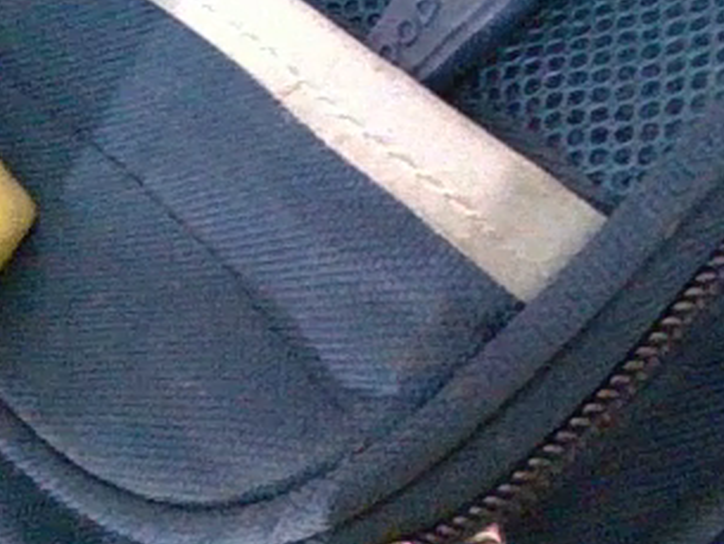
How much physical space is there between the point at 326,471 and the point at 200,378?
0.019 m

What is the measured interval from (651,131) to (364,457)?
39 millimetres

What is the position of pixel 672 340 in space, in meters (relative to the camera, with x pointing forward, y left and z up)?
(0.080, -0.028, -0.006)

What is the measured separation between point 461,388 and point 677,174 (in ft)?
0.086

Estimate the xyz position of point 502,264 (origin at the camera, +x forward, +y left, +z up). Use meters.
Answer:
(0.084, -0.013, 0.001)

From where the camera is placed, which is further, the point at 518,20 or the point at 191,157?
the point at 191,157

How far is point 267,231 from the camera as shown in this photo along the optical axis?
0.098 m

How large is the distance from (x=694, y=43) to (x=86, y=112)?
7.2 centimetres

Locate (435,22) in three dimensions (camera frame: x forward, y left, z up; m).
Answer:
(0.090, -0.007, 0.024)

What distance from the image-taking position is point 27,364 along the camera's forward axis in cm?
11.2

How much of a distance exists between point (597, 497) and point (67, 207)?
0.070 metres

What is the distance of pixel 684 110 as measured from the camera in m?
0.077

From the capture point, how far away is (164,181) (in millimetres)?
108

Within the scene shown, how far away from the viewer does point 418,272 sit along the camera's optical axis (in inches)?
3.45

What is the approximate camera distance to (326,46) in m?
0.095

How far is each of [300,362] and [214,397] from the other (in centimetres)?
1.1

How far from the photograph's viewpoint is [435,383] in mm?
85

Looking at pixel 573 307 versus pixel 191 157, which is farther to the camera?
pixel 191 157

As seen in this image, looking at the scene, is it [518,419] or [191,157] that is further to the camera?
[191,157]

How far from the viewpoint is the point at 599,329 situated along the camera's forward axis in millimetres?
79

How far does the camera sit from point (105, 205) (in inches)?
4.40
